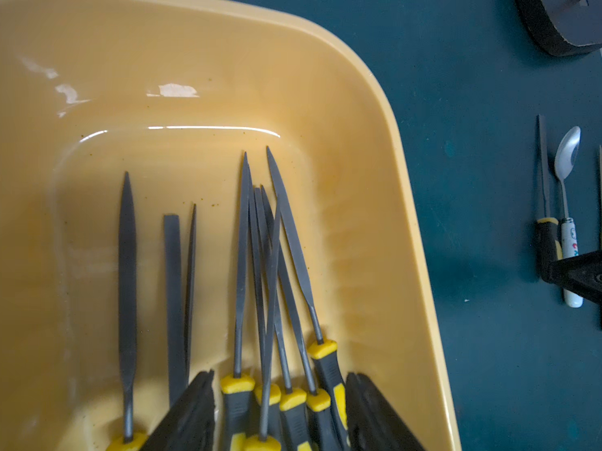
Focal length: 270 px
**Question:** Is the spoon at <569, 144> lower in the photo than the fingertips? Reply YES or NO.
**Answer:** NO.

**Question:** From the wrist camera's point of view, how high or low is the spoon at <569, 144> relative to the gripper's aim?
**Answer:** Move 0.039 m up.

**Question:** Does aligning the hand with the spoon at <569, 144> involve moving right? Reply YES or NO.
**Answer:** YES

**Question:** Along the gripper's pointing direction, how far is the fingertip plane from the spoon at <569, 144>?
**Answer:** It's 0.234 m.

